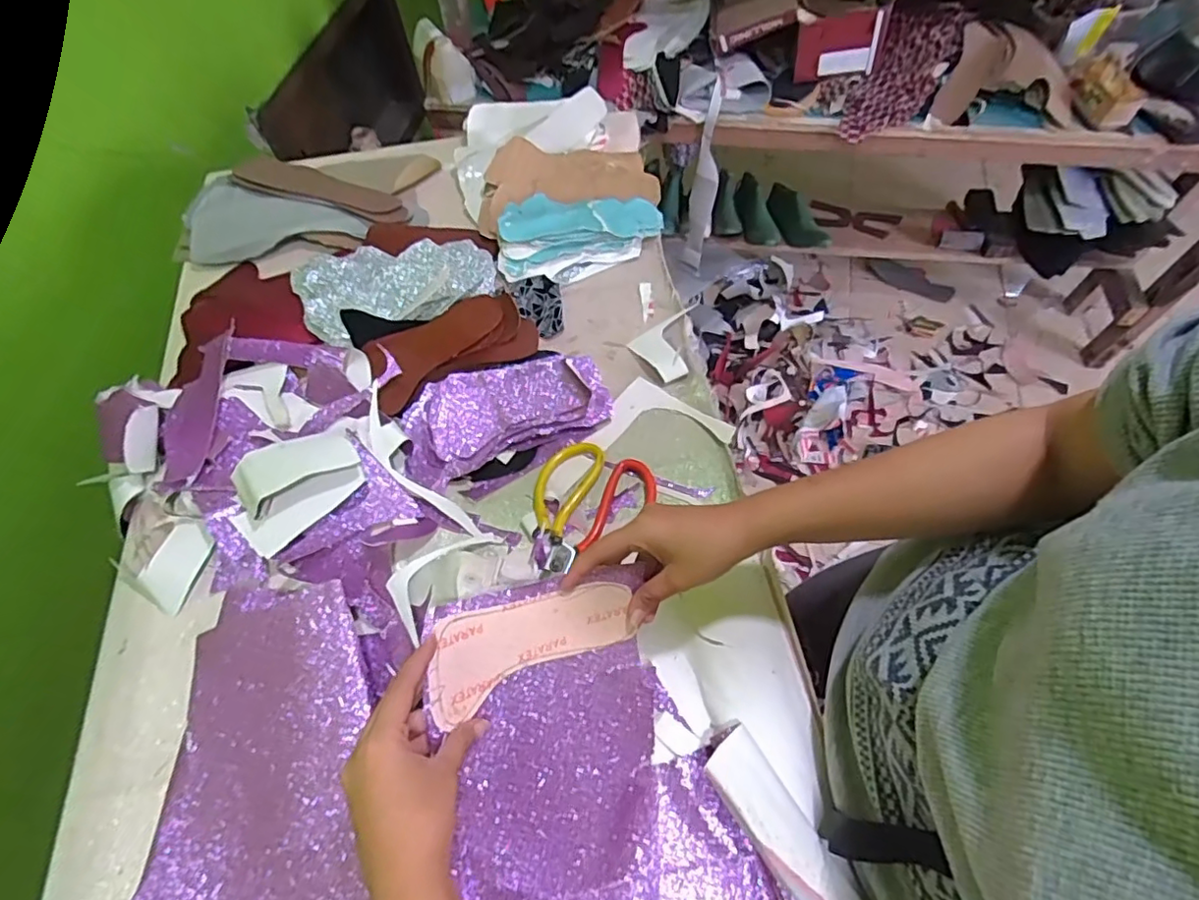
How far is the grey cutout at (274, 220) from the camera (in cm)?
78.4
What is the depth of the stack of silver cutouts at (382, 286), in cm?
70.5
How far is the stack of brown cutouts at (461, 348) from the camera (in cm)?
64.1
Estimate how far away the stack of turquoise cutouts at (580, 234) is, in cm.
74.1
